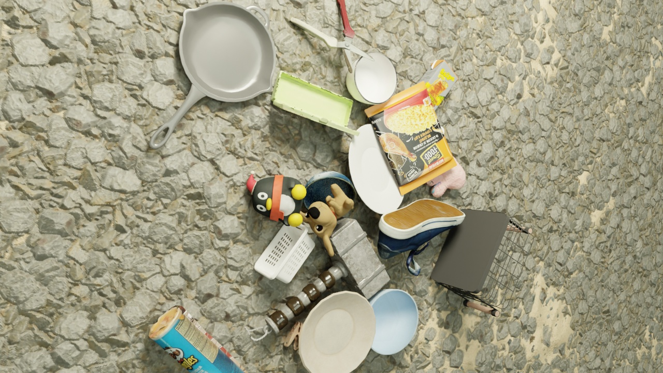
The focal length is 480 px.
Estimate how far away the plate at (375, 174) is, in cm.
108.5
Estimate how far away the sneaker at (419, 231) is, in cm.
112.7
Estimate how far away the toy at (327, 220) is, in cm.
97.6
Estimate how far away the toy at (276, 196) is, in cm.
96.1
